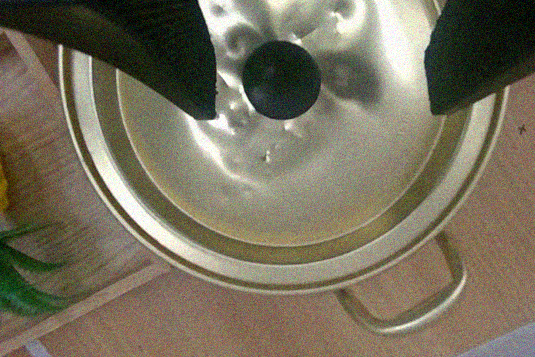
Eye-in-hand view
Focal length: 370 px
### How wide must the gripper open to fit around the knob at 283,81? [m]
0.025

